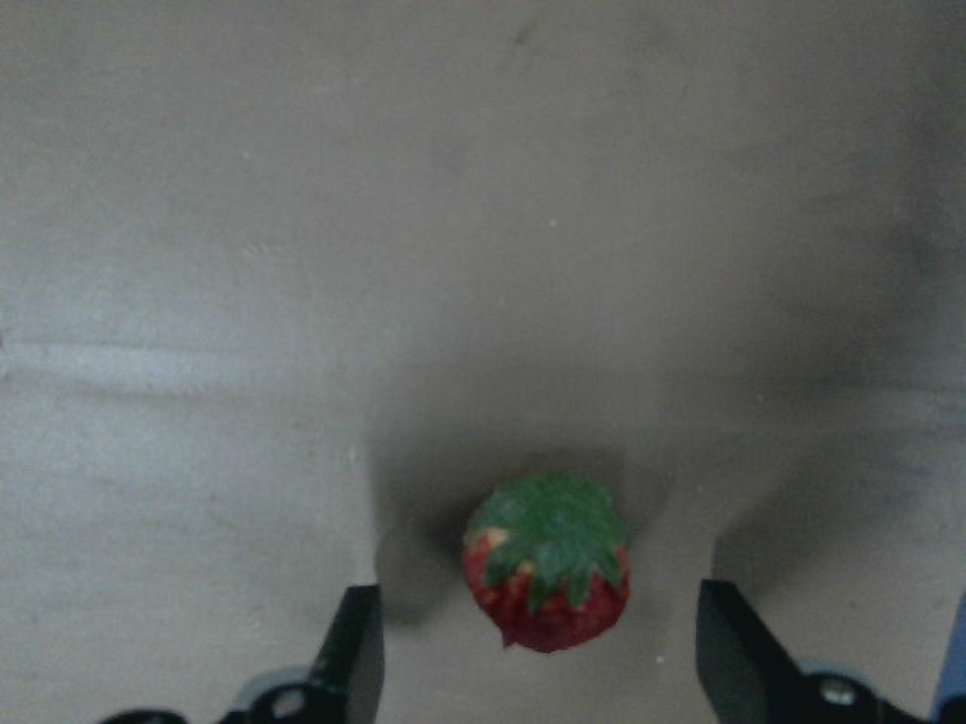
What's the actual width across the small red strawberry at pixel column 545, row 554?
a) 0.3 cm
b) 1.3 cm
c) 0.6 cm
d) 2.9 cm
d
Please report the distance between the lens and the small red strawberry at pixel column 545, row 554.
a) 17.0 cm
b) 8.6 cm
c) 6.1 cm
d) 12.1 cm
d
